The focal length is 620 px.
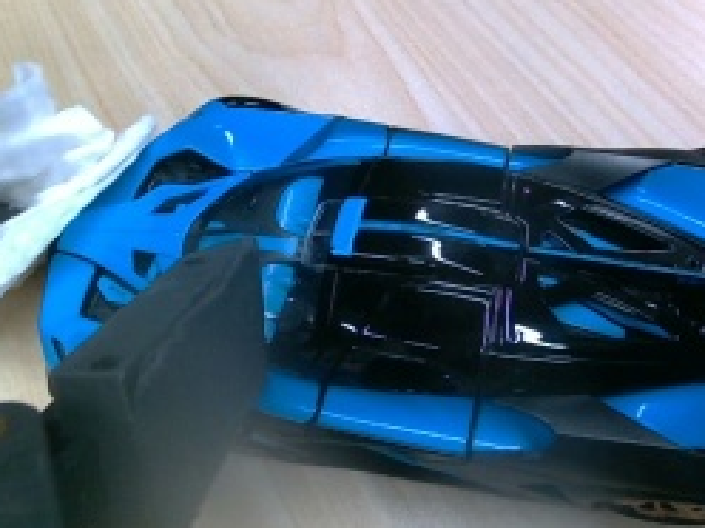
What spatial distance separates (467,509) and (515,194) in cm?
5.8

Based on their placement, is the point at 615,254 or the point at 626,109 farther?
the point at 626,109

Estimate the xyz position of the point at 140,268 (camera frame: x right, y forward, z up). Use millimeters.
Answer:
(-34, 109, -1)

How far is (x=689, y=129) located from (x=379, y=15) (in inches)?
3.72

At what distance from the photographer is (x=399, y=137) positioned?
0.126m

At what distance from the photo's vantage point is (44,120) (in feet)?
0.425

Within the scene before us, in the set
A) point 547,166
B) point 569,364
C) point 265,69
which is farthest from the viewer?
point 265,69

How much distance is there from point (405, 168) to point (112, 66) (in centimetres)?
10.8

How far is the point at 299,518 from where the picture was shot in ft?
0.379

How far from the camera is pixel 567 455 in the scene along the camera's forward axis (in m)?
0.089

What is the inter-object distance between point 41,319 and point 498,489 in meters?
0.088

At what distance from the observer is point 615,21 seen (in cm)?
17.1

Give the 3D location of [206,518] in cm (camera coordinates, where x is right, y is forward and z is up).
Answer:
(-2.5, 11.8, -4.5)

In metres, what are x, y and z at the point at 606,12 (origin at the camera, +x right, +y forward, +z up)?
(0.076, 0.173, 0.076)

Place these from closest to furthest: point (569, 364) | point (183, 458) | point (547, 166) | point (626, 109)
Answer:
point (183, 458), point (569, 364), point (547, 166), point (626, 109)

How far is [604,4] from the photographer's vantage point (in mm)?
175

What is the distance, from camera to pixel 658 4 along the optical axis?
6.81 inches

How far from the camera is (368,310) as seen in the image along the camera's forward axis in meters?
0.101

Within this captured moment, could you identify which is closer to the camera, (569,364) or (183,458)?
(183,458)

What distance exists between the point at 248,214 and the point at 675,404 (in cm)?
8.1

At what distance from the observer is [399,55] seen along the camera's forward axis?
17.3 cm

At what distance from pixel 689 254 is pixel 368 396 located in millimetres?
59

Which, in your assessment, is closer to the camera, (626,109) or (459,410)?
(459,410)
